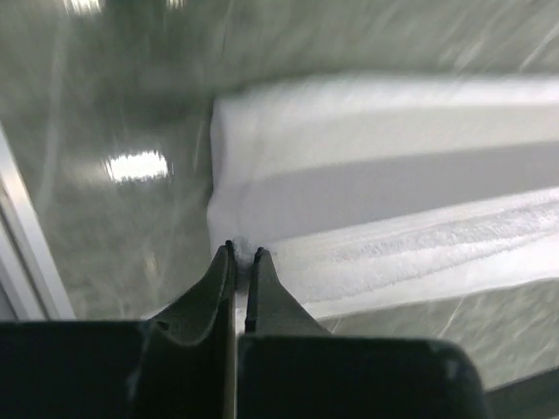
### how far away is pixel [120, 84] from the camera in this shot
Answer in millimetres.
195 millimetres.

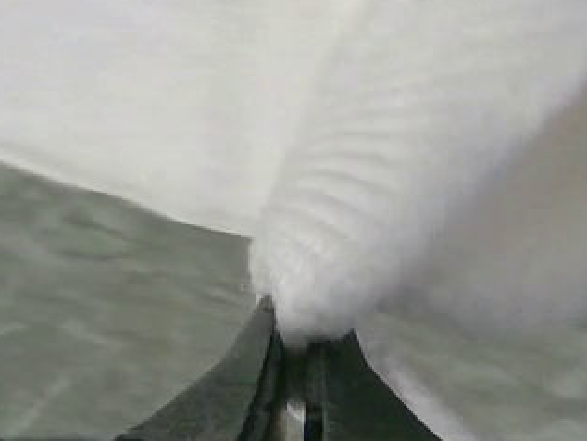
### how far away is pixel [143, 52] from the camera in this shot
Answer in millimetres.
259 millimetres.

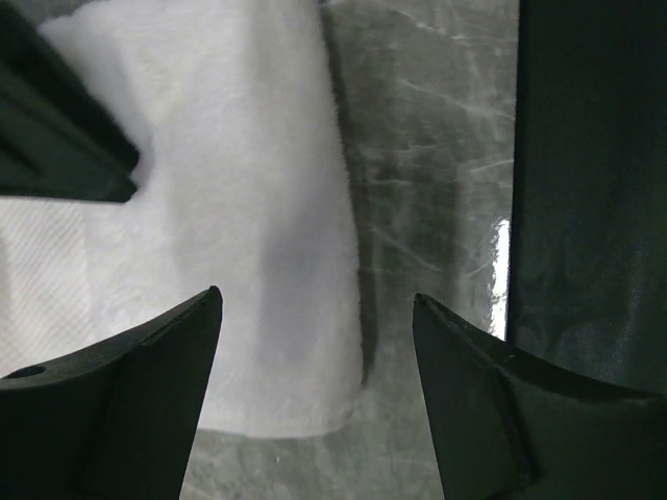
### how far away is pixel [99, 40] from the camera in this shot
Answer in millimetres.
187 millimetres.

